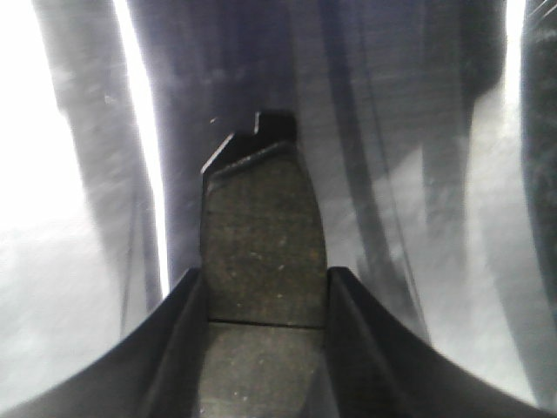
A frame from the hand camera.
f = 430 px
Which is farther out, the spot at x=20, y=301 or the spot at x=261, y=256? the spot at x=20, y=301
how far away is the spot at x=269, y=46 from the camera in this shot 19.6 cm
Report the point-to-point distance between the spot at x=20, y=301 and the spot at x=269, y=46. 17.9 cm
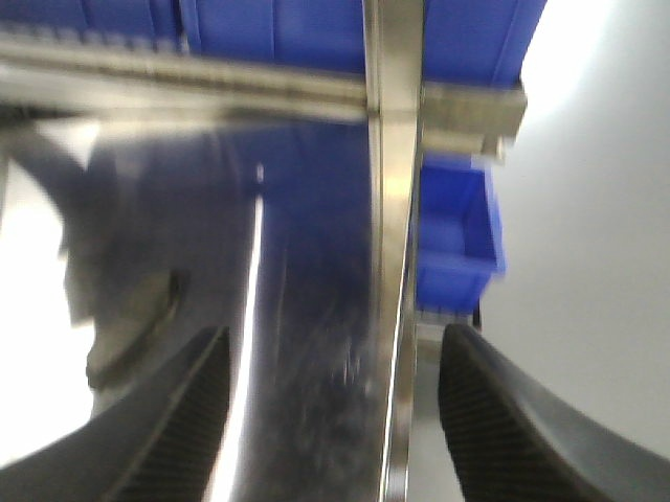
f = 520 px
Which is farther out, the spot at x=84, y=144 or the spot at x=625, y=138? the spot at x=625, y=138
how far away is the spot at x=520, y=355 from the camera in this shot 126.0 cm
Report the point-to-point distance between the spot at x=271, y=443 and the spot at x=625, y=138. 191.5 cm
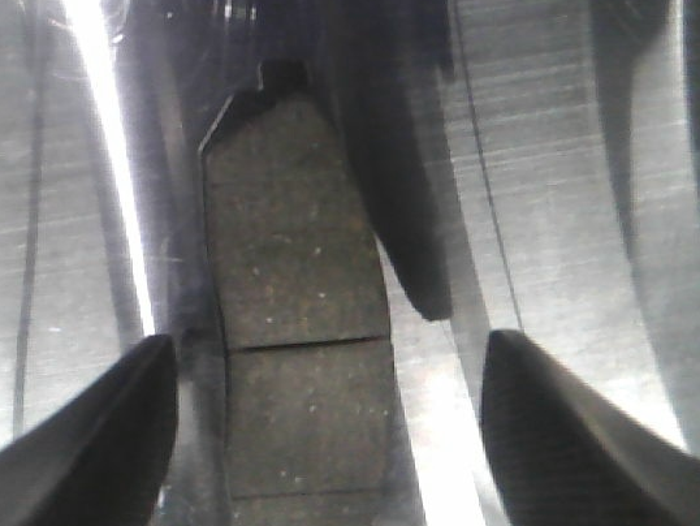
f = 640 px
Which is farther out, the spot at x=543, y=195 or the spot at x=530, y=451? the spot at x=543, y=195
how far away is the spot at x=333, y=76 from the camera in this shot 13.9 cm
Report the point-to-point distance between the spot at x=271, y=251 and the spot at x=541, y=276. 6.5 cm
